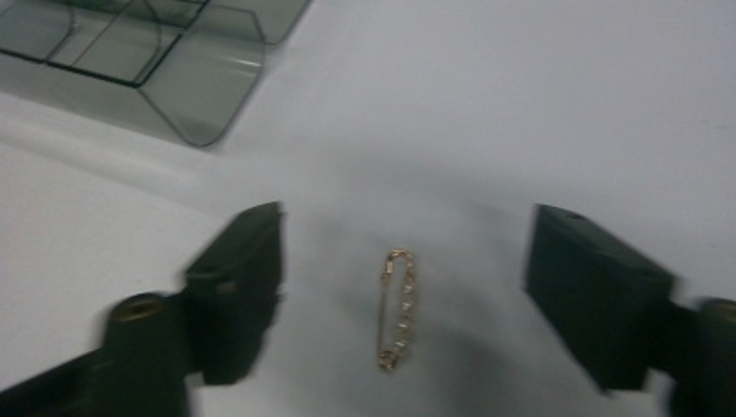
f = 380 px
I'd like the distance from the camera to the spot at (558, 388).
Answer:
Around 11.0 centimeters.
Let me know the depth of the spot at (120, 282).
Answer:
Around 13.9 centimeters.
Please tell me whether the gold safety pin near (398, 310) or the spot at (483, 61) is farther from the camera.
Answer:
The spot at (483, 61).
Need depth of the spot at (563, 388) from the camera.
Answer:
Around 11.0 centimeters.
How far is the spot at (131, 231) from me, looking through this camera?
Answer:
Around 14.8 centimeters.
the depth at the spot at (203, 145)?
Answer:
Around 15.8 centimeters.
